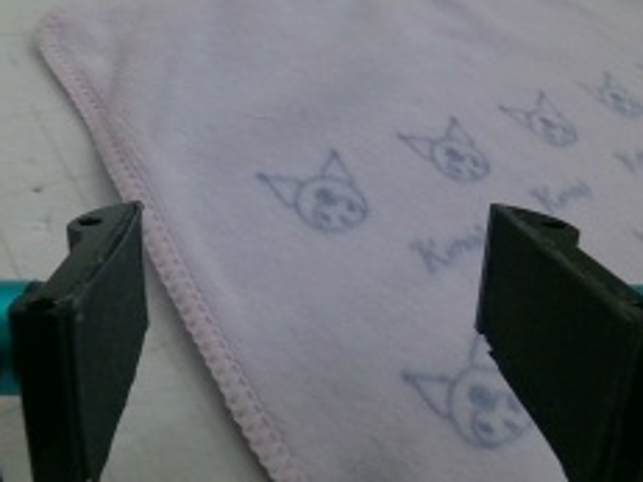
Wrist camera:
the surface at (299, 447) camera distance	11.8 centimeters
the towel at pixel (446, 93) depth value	21.8 centimeters
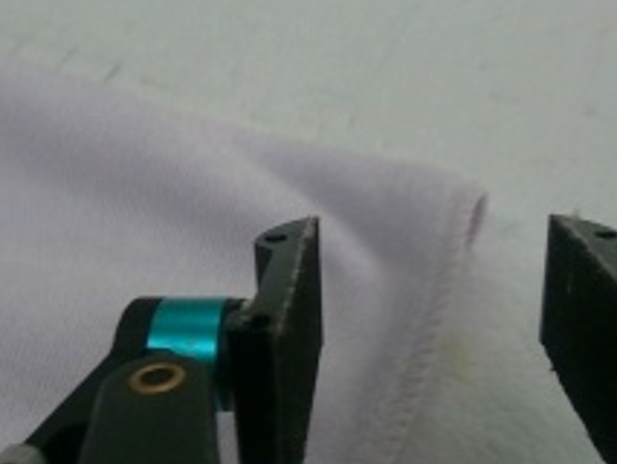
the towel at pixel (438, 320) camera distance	13.1 centimeters
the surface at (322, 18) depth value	19.2 centimeters
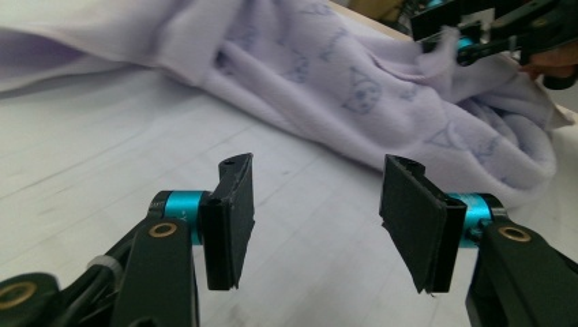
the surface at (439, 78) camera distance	20.6 centimeters
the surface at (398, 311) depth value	13.1 centimeters
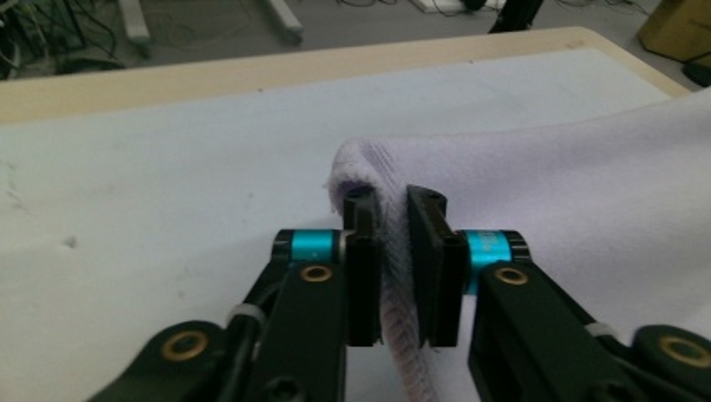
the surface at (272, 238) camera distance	18.8 centimeters
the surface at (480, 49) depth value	37.8 centimeters
